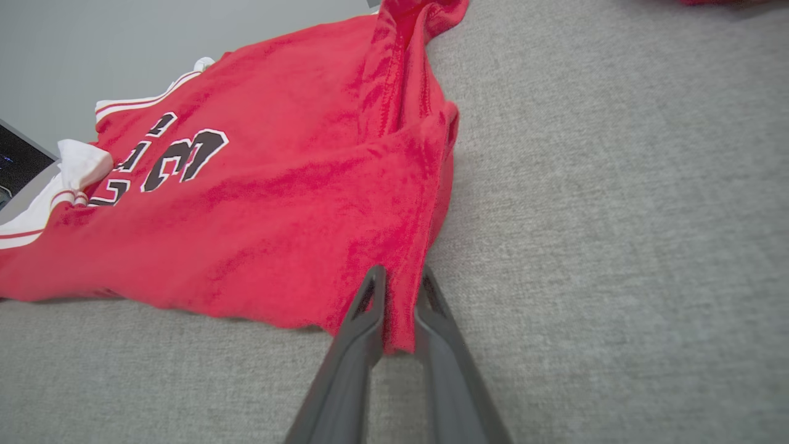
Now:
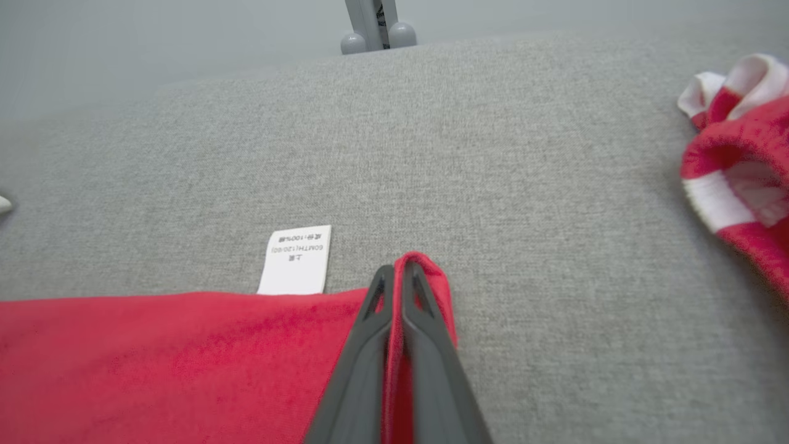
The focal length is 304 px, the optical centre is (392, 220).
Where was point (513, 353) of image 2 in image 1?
[480, 33]
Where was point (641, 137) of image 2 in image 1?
out of view
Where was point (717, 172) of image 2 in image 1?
out of view
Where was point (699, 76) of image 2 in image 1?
out of view
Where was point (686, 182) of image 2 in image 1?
out of view
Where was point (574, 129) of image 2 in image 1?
out of view
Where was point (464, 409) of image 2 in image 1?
on the gripper
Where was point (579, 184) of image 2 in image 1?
out of view
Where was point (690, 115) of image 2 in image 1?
out of view
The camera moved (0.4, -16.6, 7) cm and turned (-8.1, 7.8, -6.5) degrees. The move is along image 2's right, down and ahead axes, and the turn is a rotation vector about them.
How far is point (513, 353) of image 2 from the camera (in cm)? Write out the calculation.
In image 1: (480, 33)
Lens distortion: small
Without the rotation = (480, 33) rotated by (8.1, -7.8, 6.5) degrees = (467, -14)
Shift in y = -14 - 353 = -367 px
Pixels from centre = -14 - 220 = -234 px
Depth = (focal length × move down - pixels from centre × move ahead) / shift = (304 × (-16.6) - (-234) × 7) / (-367) = (-5046.4 - (-1638)) / (-367) = -3408.4 / (-367) = 9.3 cm
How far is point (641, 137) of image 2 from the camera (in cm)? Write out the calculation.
In image 1: out of view, so can't triangulate
Depth ≈ 12.6 cm
